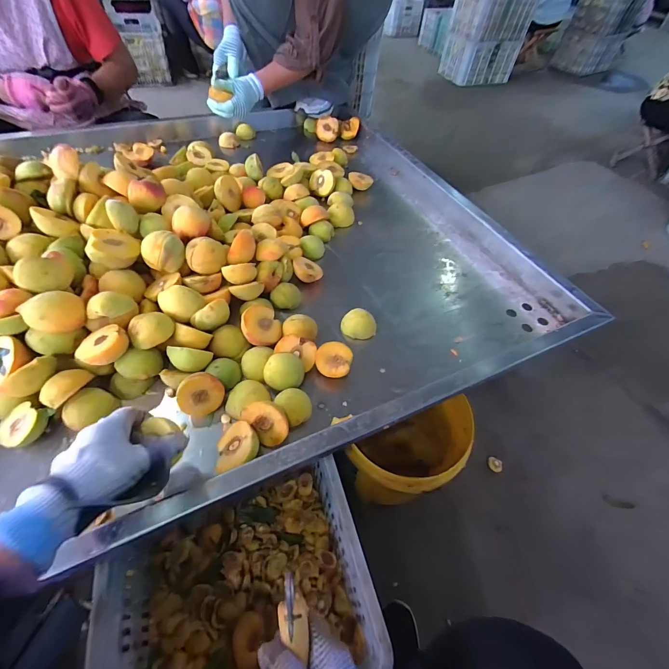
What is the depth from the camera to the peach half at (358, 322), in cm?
59.6
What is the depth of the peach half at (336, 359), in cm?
53.7
